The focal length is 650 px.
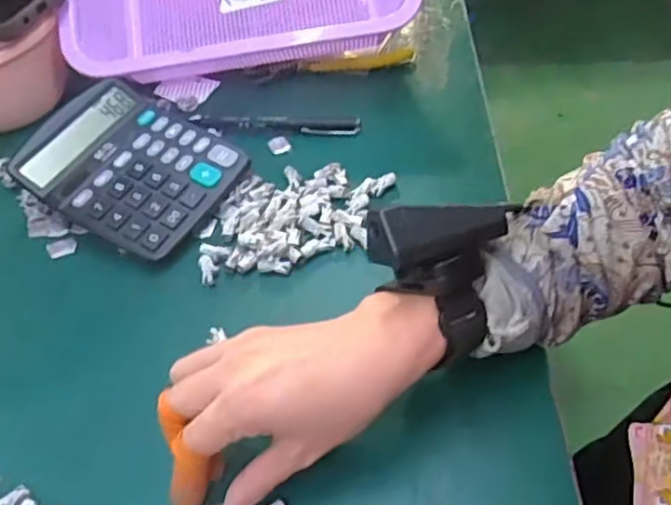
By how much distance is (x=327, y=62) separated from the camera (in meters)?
0.604

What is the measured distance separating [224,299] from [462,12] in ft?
1.362

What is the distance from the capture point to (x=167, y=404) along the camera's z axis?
1.109ft

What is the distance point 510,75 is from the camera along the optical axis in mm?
1849

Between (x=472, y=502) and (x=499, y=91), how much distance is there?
1.600 metres

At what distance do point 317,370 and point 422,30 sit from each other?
440 mm

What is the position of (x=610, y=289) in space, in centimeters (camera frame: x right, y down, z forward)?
(16.0, 2.1, 37.1)

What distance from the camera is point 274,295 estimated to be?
1.477 ft

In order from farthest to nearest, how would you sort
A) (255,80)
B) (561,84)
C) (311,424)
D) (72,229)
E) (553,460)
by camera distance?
(561,84), (255,80), (72,229), (553,460), (311,424)

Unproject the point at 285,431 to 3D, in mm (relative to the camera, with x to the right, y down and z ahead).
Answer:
(-24, 86, 315)

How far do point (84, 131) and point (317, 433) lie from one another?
33.3 centimetres

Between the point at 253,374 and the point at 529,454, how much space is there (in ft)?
0.527

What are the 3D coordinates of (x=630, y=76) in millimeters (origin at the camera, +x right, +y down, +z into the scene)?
(852, -506, 1828)

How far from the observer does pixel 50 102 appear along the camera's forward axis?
23.04 inches

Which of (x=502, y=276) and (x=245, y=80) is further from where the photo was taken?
(x=245, y=80)

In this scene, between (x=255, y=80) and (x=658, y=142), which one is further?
(x=255, y=80)

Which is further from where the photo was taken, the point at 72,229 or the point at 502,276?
the point at 72,229

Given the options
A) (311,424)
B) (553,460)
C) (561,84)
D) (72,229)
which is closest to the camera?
(311,424)

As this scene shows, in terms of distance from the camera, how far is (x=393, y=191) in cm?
49.4

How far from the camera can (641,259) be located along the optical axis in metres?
0.368

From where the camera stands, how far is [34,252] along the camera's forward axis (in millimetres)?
497

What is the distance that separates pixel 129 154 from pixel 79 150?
0.041 metres

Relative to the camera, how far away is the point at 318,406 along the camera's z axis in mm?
314
